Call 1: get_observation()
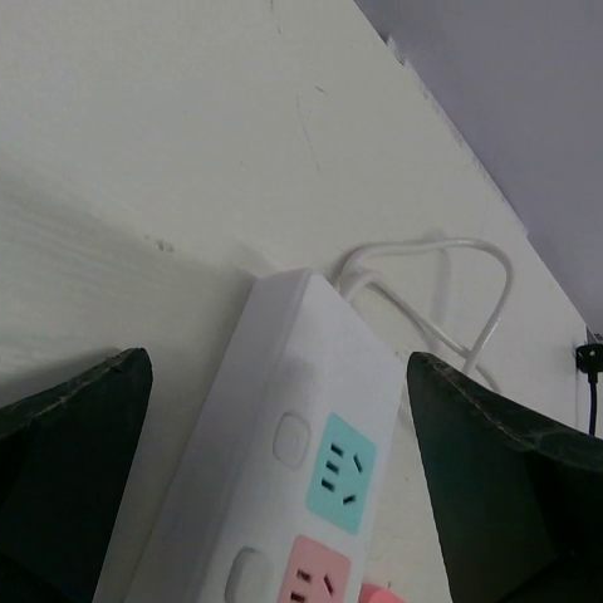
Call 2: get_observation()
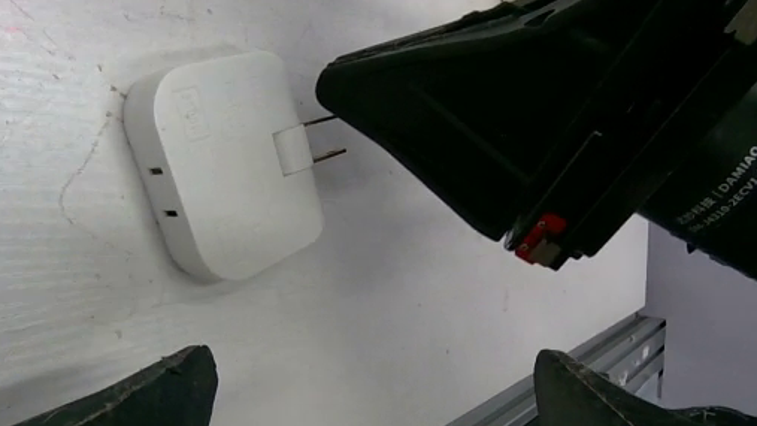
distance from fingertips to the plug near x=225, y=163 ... 7.7 centimeters
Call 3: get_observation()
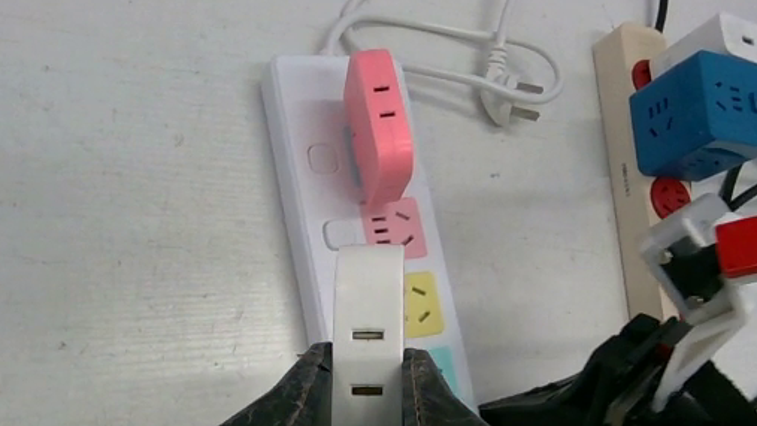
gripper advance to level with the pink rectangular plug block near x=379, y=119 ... 14.3 centimeters
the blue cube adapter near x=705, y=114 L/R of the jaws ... right
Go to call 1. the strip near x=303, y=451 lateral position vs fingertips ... right 0.9 centimeters
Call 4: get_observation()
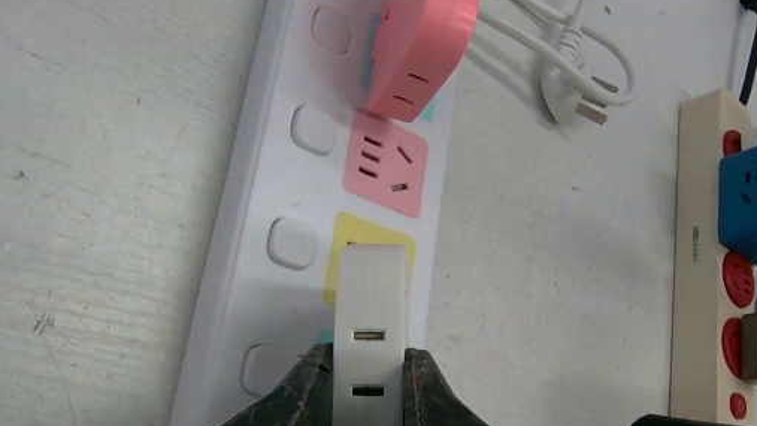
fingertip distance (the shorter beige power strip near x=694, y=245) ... 30.1 centimeters
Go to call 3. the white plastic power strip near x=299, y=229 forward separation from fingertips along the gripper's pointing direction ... 13.2 centimeters
